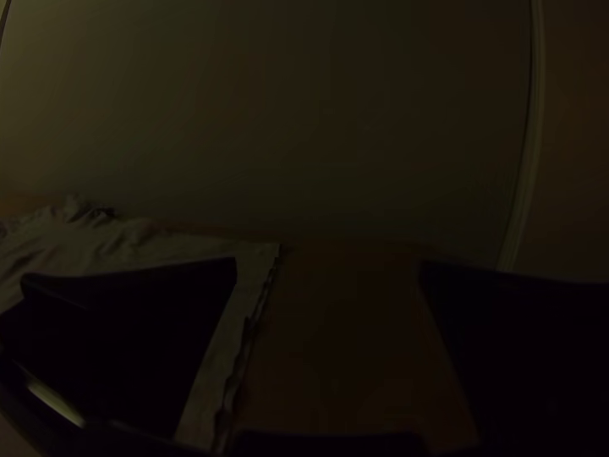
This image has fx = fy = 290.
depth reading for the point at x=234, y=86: 52.5 centimeters
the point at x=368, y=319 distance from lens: 32.3 centimeters
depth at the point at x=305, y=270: 42.9 centimeters
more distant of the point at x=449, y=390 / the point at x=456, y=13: the point at x=456, y=13
